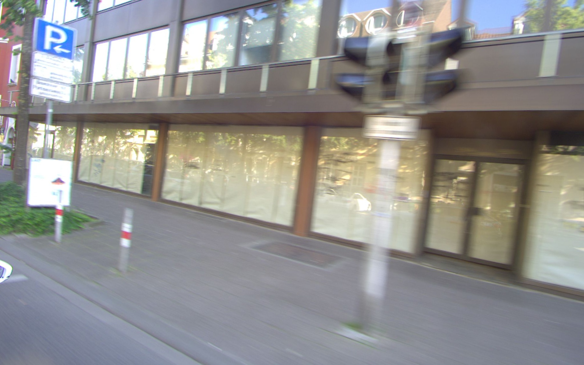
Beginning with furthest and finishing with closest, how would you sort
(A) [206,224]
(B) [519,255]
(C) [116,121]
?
(C) [116,121] → (A) [206,224] → (B) [519,255]

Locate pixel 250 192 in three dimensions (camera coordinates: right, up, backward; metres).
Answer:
(-1.25, -0.04, -8.70)

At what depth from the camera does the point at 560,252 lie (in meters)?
5.21

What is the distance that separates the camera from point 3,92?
18.5 m

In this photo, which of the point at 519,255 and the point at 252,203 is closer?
the point at 519,255

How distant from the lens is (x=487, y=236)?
21.5 ft

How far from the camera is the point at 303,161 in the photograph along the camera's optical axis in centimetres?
776

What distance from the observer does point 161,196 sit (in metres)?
10.7

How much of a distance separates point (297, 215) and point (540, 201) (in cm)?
497

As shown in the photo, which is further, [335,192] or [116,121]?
[116,121]

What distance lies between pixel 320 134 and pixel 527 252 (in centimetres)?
480

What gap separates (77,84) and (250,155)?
27.2 feet

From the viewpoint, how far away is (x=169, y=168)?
10612 mm

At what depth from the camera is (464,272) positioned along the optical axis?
6002 mm

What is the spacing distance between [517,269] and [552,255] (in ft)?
3.24

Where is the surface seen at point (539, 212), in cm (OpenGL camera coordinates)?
(440, -37, -537)

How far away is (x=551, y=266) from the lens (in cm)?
525

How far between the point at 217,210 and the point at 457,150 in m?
6.68

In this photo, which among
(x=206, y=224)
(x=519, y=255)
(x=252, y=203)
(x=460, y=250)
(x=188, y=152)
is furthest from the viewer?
(x=188, y=152)

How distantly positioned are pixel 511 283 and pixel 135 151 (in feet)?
39.9

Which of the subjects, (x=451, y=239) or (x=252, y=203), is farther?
(x=252, y=203)

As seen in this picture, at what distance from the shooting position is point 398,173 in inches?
261

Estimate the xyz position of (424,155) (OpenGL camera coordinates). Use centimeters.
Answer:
(278, 72, -637)
